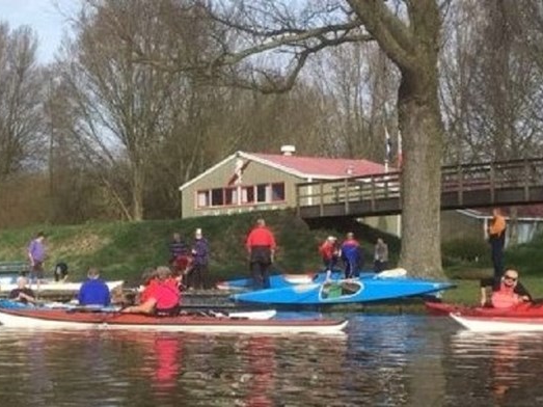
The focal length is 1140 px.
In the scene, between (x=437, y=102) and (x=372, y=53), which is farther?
(x=372, y=53)

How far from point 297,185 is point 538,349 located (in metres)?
32.6

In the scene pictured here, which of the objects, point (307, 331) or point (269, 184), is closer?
point (307, 331)

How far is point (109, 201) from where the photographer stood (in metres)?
69.3

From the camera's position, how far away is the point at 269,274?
1287 inches

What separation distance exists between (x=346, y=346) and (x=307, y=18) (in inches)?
450

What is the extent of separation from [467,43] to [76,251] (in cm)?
2454

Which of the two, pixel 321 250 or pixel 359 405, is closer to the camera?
pixel 359 405

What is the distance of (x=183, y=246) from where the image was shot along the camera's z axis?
33863 mm

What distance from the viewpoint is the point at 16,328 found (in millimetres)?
23017

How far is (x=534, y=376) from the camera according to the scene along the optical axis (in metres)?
14.9

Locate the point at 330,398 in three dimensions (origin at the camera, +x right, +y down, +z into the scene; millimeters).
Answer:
(672, 2210, 13007)

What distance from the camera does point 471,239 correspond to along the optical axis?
56443mm

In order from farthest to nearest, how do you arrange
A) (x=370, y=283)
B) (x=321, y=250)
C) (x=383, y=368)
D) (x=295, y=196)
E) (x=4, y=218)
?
(x=4, y=218) → (x=295, y=196) → (x=321, y=250) → (x=370, y=283) → (x=383, y=368)

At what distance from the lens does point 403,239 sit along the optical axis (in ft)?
91.7

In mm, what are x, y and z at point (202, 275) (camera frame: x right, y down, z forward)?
(-1937, 2039, 32313)

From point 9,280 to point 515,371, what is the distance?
2710 cm

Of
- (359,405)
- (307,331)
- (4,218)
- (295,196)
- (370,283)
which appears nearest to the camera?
(359,405)

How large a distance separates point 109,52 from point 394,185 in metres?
20.5

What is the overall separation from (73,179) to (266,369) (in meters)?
56.3

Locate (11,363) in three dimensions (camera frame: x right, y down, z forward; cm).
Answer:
(-381, 235, 1671)

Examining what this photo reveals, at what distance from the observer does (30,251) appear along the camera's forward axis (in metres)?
38.2

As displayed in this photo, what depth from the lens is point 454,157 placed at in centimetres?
6640
